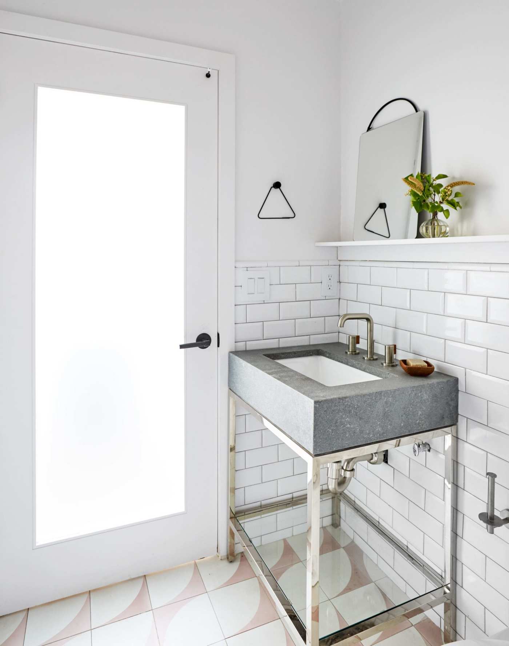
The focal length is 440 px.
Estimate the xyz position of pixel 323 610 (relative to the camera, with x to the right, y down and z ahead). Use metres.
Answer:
(0.23, 0.95, 1.45)

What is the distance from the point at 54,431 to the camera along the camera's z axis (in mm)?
1696

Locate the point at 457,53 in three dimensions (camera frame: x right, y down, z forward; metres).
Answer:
(0.68, -0.90, 1.46)

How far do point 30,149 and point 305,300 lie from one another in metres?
1.28

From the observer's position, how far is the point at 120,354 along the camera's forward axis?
177 centimetres

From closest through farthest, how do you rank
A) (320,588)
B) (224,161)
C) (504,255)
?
(504,255)
(320,588)
(224,161)

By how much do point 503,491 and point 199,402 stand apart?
1160 millimetres

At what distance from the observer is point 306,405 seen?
130 centimetres

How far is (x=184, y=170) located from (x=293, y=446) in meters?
1.17

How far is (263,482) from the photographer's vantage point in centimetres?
206

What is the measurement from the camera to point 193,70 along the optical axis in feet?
5.83

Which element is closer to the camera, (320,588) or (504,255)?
(504,255)

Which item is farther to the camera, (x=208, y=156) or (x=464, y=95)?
(x=208, y=156)

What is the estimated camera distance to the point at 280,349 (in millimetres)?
2002

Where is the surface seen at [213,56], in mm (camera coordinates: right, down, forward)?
(-167, -1089, 1796)

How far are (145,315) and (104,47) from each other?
1.01 metres

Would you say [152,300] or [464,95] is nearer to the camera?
[464,95]

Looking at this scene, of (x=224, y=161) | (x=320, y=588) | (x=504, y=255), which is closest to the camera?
(x=504, y=255)

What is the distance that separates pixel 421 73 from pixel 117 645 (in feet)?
7.65

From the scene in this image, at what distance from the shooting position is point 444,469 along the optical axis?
5.07ft

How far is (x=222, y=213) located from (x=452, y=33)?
1.03 m

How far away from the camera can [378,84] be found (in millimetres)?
1841

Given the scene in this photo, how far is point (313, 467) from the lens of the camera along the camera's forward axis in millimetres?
1287
